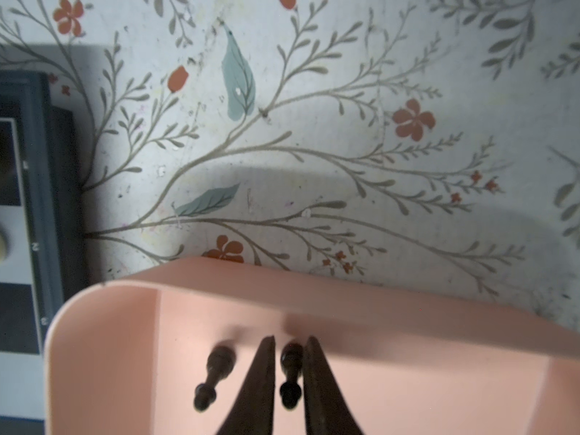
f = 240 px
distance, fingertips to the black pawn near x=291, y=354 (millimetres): 9
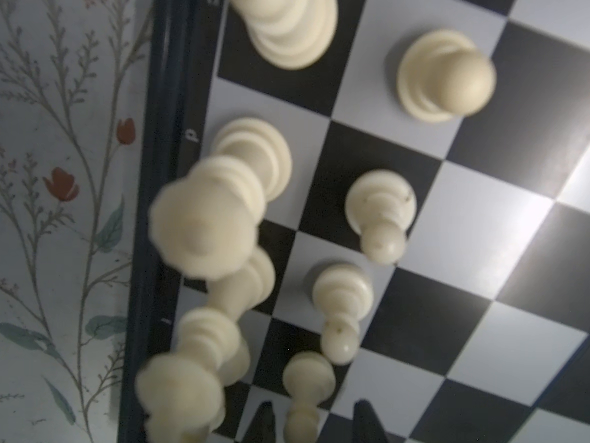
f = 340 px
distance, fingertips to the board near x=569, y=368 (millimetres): 75
